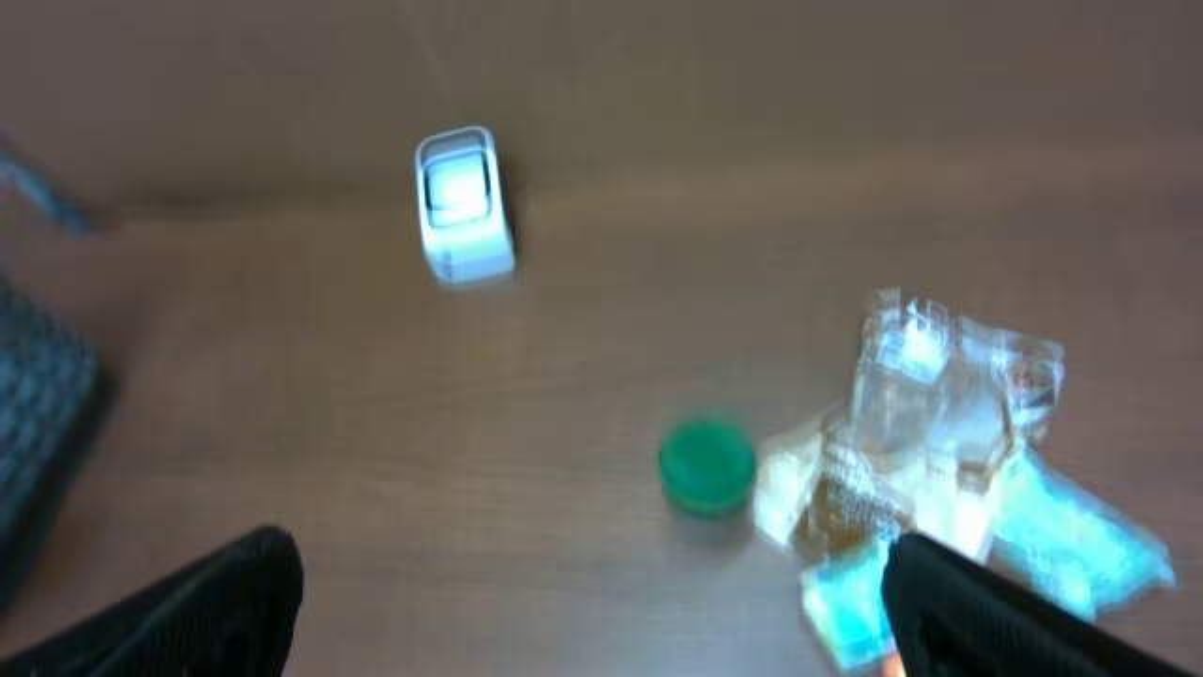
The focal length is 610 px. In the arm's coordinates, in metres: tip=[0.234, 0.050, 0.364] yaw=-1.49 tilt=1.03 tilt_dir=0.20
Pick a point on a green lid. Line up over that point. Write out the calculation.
Green lid: at (707, 452)
Where the gripper would land: below the picture
Gap right in the picture ≈ 0.016 m
Gap up in the picture ≈ 0.138 m
Picture right, in the arm's axes = (cos(yaw), sin(yaw)) = (cos(-1.49), sin(-1.49)) = (0.081, -0.997)
Picture up, in the arm's axes = (-sin(yaw), cos(yaw)) = (0.997, 0.081)
Move = gap right · picture right + gap up · picture up = 0.016 · (0.081, -0.997) + 0.138 · (0.997, 0.081) = (0.139, -0.005) m
Goal = tip + move = (0.234, 0.050) + (0.139, -0.005) = (0.373, 0.045) m
Distance to move = √(0.139² + (-0.005)²) = 0.139 m
Already lined up (within 0.02 m)? 0.139 ≥ 0.02, so no
